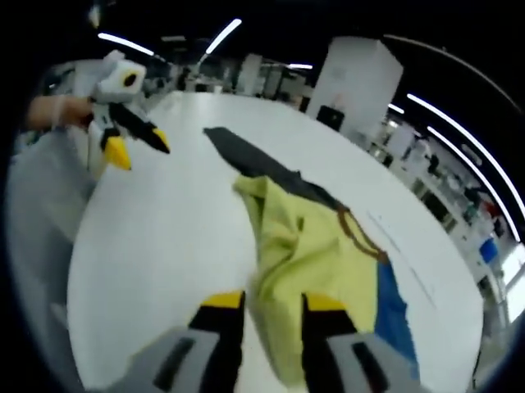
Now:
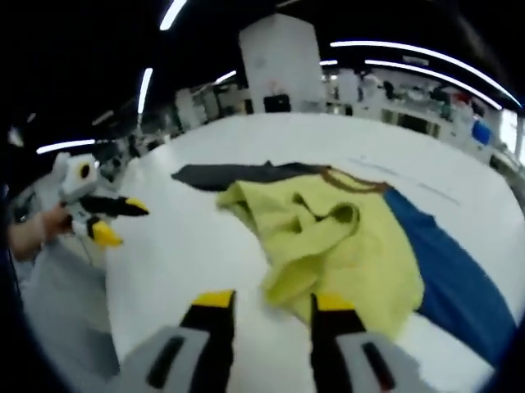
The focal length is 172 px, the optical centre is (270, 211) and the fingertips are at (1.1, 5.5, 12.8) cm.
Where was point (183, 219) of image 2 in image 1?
[196, 179]
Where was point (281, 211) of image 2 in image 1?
[288, 227]
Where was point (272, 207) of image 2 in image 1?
[283, 219]
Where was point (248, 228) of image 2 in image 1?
[252, 223]
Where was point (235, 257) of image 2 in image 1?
[227, 246]
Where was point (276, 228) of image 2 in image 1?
[277, 241]
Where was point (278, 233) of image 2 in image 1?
[276, 246]
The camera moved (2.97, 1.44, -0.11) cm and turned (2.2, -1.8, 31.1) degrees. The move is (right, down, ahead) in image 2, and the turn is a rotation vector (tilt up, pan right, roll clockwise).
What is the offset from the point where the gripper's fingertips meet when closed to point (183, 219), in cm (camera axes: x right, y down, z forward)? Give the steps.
Same point in image 1: (196, 179)
Lens distortion: too large to triangulate
Depth ~ 28.9 cm
Right of the camera ~ -16.2 cm
Down from the camera ~ 1.4 cm
Offset = (right, down, depth) - fingertips = (-16.2, 1.4, 28.9) - (1.1, 5.5, 12.8) = (-17.3, -4.1, 16.1) cm
Between the fingers? no
